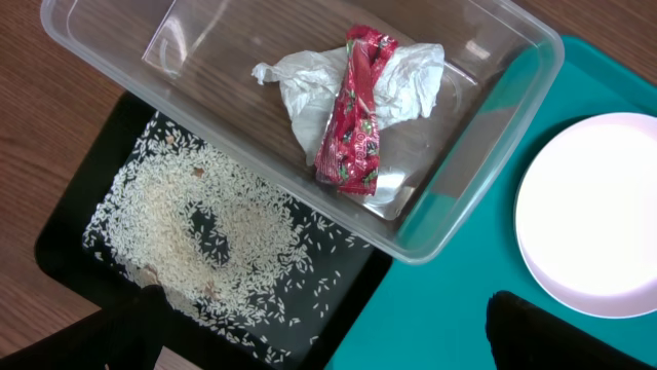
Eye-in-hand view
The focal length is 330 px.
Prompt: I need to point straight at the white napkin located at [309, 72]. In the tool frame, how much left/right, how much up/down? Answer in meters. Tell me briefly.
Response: It's 0.016 meters left and 0.038 meters up.

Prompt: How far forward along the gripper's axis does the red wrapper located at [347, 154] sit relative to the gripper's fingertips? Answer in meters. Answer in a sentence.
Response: To be level with the red wrapper located at [347, 154], the gripper must still advance 0.181 meters.

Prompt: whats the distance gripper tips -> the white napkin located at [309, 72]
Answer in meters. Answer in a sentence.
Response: From the fingertips, the distance to the white napkin located at [309, 72] comes to 0.206 meters.

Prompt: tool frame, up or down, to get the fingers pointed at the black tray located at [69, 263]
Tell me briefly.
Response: The gripper should go down.

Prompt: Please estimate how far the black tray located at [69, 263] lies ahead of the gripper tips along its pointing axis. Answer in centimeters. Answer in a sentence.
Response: Moving straight along its axis, the tool tip reaches the level of the black tray located at [69, 263] after 17.3 centimeters.

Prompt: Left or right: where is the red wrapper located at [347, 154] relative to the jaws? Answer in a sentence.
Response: Relative to the end effector, the red wrapper located at [347, 154] falls on the right.

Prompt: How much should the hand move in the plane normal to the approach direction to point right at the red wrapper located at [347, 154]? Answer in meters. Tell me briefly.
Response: You'd move 0.014 meters right and 0.023 meters down.

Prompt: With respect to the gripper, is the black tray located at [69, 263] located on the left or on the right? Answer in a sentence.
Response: The side of the gripper that the black tray located at [69, 263] is on is the left.

